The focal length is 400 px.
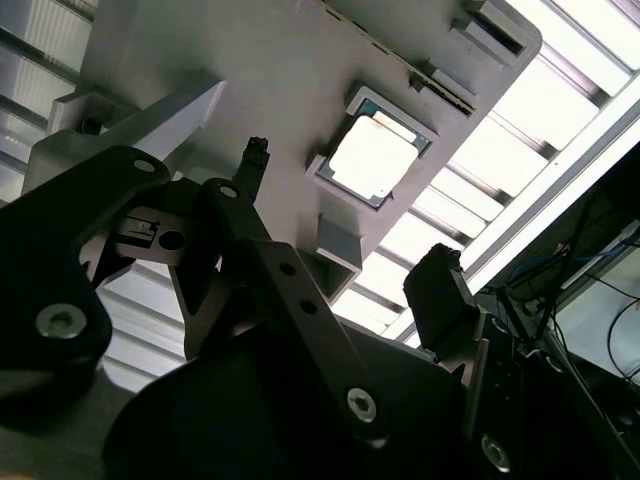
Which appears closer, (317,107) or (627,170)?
(317,107)

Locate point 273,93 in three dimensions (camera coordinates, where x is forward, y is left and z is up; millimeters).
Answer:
(235, 27, 86)

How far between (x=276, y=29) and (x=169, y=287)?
0.21 metres

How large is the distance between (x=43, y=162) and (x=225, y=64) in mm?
142

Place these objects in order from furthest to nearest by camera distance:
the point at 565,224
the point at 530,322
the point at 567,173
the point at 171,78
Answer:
the point at 530,322 → the point at 565,224 → the point at 567,173 → the point at 171,78

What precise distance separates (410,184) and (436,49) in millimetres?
82

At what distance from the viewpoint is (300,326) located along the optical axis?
0.237ft

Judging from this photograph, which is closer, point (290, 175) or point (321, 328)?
point (321, 328)

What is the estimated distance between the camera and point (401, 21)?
212 millimetres

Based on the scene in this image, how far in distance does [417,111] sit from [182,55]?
0.14 meters

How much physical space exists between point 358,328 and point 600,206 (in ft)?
4.51

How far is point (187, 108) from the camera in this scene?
0.18m

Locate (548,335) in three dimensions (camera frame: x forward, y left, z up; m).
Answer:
(1.120, -0.655, -0.277)

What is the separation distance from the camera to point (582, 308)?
122.2 cm

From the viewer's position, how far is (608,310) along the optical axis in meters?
1.23

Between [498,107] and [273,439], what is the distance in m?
0.24

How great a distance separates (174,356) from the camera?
37.0 cm

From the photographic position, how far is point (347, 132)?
23.1 cm

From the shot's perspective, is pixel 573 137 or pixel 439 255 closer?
pixel 439 255

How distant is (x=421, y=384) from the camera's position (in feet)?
0.27

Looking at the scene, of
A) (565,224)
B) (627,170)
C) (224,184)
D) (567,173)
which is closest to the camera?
(224,184)

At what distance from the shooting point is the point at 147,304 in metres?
0.34

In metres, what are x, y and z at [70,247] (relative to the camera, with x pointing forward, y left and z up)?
(0.069, 0.044, -0.002)
